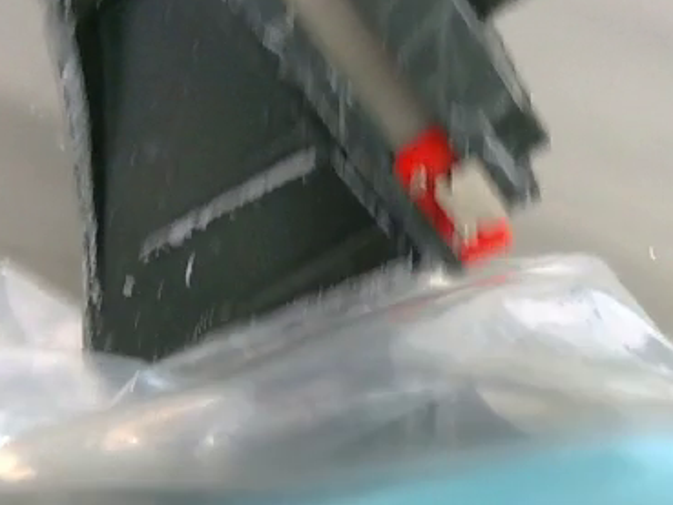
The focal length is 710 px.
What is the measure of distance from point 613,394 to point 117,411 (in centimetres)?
13.3

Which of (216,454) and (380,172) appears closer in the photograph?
(380,172)

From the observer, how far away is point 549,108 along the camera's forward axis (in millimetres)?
248

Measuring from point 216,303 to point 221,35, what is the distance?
4.9cm

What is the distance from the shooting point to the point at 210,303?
0.134 m

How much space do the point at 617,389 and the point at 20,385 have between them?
0.513 ft

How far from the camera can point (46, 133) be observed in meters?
0.213

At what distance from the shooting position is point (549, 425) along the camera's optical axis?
18.9cm

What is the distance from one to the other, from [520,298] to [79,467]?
125 mm

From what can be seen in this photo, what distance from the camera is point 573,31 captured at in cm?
27.0

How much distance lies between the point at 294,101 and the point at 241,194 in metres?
0.020

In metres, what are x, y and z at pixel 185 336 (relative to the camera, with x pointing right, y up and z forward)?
(-0.028, -0.016, 0.141)

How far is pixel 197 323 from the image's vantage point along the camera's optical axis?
13.8cm

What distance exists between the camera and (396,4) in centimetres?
8.2

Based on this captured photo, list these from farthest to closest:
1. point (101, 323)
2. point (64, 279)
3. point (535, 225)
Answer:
point (535, 225) → point (64, 279) → point (101, 323)

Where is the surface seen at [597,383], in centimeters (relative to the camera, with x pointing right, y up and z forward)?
(7.5, -3.8, 19.7)

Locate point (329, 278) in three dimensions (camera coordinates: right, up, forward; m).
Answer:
(-0.001, -0.004, 0.122)

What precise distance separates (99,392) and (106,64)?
0.089 metres

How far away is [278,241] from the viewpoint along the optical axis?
12.3cm

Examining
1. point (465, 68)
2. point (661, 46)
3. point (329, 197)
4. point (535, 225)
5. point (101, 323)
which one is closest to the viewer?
point (465, 68)

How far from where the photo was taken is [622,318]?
0.209 meters

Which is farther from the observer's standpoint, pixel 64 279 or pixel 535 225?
pixel 535 225

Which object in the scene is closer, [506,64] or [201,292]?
[506,64]
